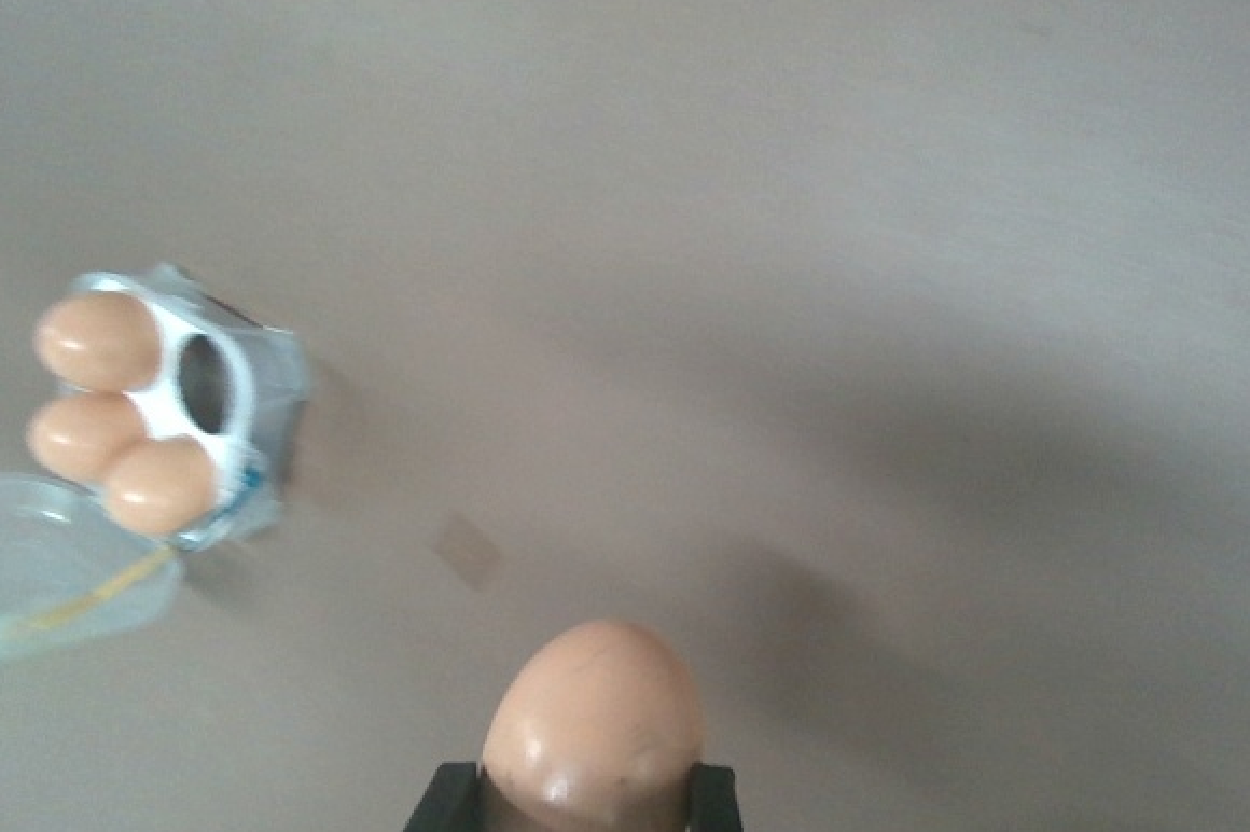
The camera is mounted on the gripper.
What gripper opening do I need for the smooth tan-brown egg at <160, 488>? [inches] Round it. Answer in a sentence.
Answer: The width of the smooth tan-brown egg at <160, 488> is 2 inches.
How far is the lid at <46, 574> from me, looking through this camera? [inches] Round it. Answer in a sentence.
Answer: In camera coordinates, the lid at <46, 574> has a depth of 14 inches.
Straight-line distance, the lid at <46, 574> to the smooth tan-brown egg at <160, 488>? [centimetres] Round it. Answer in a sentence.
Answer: The lid at <46, 574> and the smooth tan-brown egg at <160, 488> are 9 centimetres apart.
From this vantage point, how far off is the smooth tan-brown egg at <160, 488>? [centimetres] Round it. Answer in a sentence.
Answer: From where the picture was taken, the smooth tan-brown egg at <160, 488> is about 33 centimetres away.
